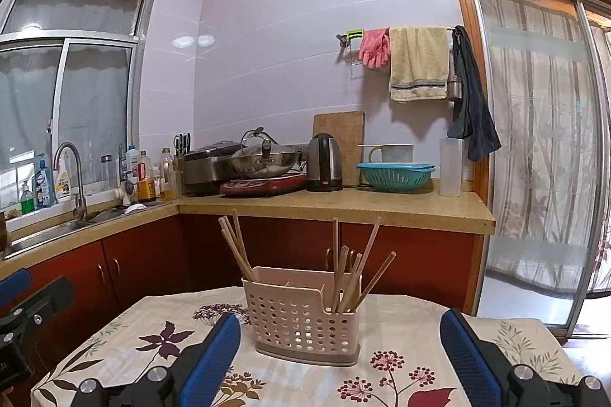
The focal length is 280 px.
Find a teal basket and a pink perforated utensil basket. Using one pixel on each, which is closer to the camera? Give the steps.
Teal basket: at (385, 176), depth ≈ 97.8 cm
Pink perforated utensil basket: at (292, 323), depth ≈ 41.7 cm
Depths: 41.7 < 97.8
Answer: pink perforated utensil basket
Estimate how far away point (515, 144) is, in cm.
111.2
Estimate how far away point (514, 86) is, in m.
1.03
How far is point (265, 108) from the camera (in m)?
1.36
